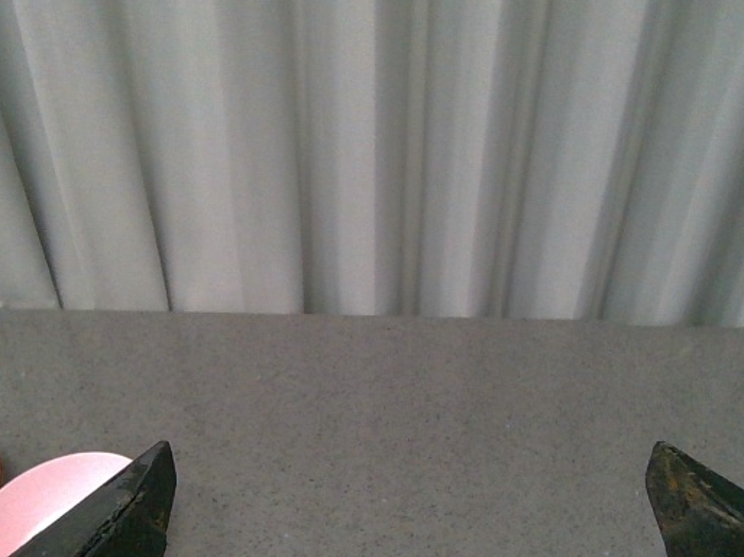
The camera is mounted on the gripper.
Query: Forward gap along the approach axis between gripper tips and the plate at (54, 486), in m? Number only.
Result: 0.246
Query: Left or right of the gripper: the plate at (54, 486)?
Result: left
